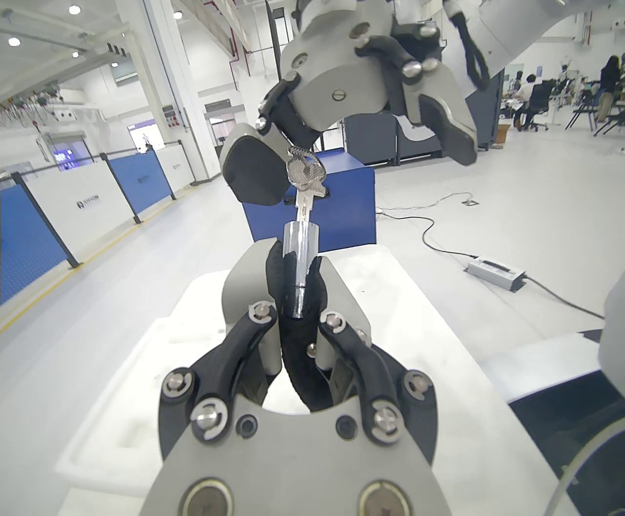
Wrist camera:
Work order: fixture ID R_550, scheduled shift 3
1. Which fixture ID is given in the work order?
R_550
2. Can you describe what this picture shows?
My gripper is holding a shiny metal cylinder upright while another robot gripper above holds a key at its top end, in a bright, open indoor workspace.
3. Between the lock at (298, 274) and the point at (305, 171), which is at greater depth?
The point at (305, 171)
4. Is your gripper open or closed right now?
Closed around a metal cylinder.
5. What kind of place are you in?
I'm in a large, bright indoor workspace that looks like a lab or workshop.
